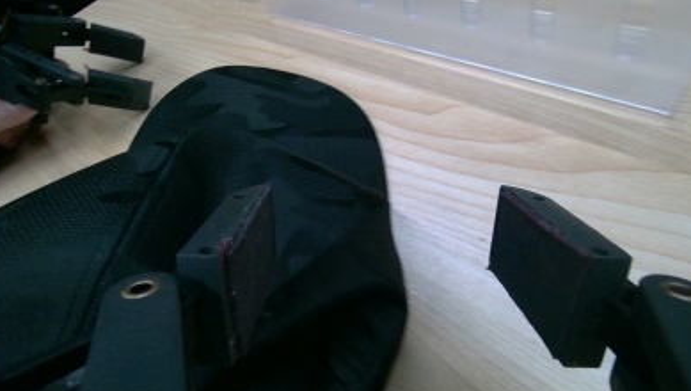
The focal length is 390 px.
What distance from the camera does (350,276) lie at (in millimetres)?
162

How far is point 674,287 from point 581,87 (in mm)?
176

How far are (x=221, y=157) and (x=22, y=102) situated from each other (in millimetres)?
154

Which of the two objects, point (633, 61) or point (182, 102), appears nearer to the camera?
point (633, 61)

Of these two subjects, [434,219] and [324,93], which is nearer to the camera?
[434,219]

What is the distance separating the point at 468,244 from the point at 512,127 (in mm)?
75

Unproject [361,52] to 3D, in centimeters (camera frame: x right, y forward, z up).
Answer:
(1.2, 27.9, 10.3)

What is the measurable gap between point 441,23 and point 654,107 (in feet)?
0.405

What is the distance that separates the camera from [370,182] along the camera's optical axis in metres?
0.202

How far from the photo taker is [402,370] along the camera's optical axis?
15.1cm

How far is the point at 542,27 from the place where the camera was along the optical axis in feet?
0.647

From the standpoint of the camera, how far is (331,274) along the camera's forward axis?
162 millimetres

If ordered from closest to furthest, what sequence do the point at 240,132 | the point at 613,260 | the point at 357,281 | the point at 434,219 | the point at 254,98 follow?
the point at 613,260, the point at 357,281, the point at 434,219, the point at 240,132, the point at 254,98

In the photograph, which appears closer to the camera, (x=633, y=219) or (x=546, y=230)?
(x=546, y=230)

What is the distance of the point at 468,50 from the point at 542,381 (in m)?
0.188

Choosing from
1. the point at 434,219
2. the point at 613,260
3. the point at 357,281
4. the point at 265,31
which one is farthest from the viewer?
the point at 265,31

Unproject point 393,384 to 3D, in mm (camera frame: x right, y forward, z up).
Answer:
(19, 148, -73)

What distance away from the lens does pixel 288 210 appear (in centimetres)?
18.8

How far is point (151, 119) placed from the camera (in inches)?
10.67

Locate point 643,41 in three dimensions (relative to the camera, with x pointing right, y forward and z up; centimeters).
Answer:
(13.5, 17.1, 7.0)

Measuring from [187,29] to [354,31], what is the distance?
0.584ft

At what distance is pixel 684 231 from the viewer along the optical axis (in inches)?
6.04

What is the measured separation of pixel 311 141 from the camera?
22.3cm
